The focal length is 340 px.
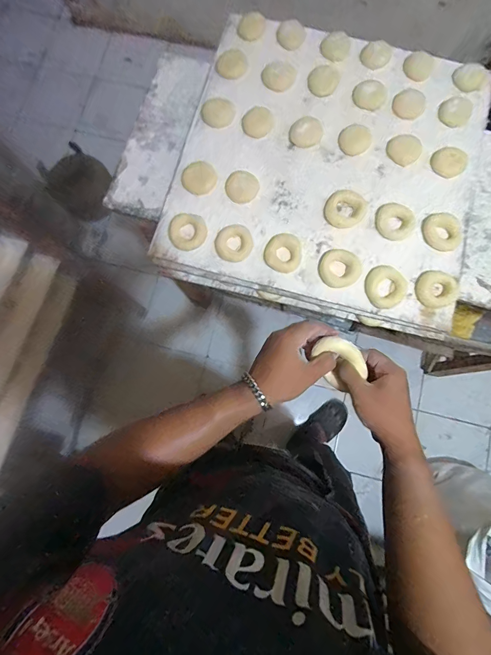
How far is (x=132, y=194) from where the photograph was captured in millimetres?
718

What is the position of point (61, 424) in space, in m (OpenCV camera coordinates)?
(-0.670, 0.352, 1.239)

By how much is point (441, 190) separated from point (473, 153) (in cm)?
10.7

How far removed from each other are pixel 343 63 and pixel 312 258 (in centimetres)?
43.8

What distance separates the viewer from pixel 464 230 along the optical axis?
66.0 centimetres

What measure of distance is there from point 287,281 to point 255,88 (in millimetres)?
421

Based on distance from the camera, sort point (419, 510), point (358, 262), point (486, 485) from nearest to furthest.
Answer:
point (419, 510)
point (358, 262)
point (486, 485)

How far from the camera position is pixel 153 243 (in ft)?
2.134

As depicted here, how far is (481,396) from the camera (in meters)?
1.439

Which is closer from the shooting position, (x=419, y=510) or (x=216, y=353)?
(x=419, y=510)

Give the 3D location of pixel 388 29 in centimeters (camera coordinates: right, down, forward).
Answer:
(64.8, -134.6, 154.0)

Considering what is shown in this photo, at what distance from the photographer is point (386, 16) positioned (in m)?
1.501

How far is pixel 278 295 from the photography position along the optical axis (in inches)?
26.26

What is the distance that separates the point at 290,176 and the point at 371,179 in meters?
0.158

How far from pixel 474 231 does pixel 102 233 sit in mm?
1450

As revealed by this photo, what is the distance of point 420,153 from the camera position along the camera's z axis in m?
0.682

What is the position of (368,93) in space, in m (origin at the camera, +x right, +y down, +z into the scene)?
(0.253, -0.481, 0.702)

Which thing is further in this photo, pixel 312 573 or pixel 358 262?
pixel 358 262

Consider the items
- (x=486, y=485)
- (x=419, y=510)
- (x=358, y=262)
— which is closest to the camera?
(x=419, y=510)

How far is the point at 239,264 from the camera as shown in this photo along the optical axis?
0.644 metres

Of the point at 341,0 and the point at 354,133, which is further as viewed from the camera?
the point at 341,0

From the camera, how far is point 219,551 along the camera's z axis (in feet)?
0.888

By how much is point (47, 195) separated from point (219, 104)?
91.8 cm
